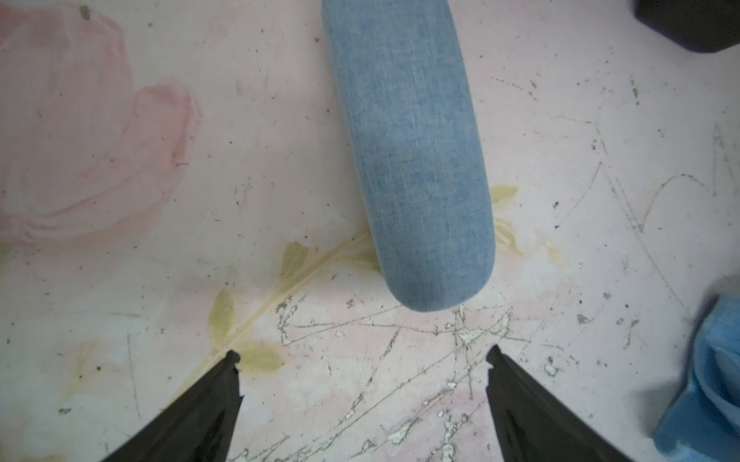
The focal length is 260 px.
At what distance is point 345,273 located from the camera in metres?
0.147

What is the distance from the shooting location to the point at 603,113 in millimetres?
175

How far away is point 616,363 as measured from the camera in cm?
18.1

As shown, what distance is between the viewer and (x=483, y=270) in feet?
0.412

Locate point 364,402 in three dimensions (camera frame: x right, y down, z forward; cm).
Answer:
(-0.1, 9.6, 15.0)

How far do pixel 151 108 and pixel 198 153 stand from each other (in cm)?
3.0

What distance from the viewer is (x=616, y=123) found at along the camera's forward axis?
0.177 meters

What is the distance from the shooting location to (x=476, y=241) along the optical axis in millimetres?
122

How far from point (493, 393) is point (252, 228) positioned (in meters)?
0.128

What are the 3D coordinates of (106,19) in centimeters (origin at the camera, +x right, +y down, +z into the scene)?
(-12.6, -9.5, 12.6)

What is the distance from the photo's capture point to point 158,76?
130 mm

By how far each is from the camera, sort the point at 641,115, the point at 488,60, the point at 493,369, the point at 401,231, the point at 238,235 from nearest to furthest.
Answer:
the point at 493,369 < the point at 401,231 < the point at 238,235 < the point at 488,60 < the point at 641,115

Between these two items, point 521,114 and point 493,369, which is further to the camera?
point 521,114

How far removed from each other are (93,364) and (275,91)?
15.7cm

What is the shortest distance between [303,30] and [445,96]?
8.7 cm

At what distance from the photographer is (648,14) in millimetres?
173

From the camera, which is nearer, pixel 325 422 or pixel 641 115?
pixel 325 422
